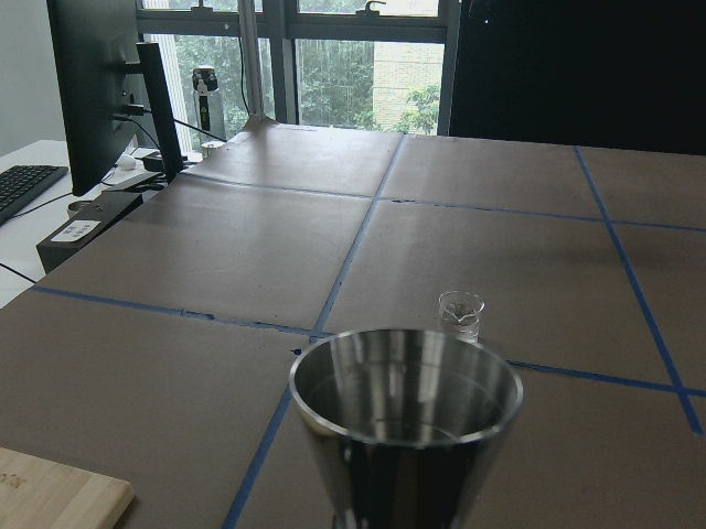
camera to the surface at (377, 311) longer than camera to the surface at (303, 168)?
no
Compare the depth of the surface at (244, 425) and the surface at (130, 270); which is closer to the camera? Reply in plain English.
Of the surface at (244, 425) and the surface at (130, 270), the lower depth value goes to the surface at (244, 425).
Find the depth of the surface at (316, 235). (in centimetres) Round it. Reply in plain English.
The z-distance from the camera to the surface at (316, 235) is 82 centimetres.
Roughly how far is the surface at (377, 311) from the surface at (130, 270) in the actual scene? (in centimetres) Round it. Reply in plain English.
The distance separating the surface at (377, 311) and the surface at (130, 270) is roughly 36 centimetres.
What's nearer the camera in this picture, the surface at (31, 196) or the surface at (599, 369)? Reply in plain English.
The nearer to the camera, of the surface at (31, 196) and the surface at (599, 369), is the surface at (599, 369).
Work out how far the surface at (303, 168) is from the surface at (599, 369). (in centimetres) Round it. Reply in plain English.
The direct distance between the surface at (303, 168) and the surface at (599, 369) works out to 71 centimetres.
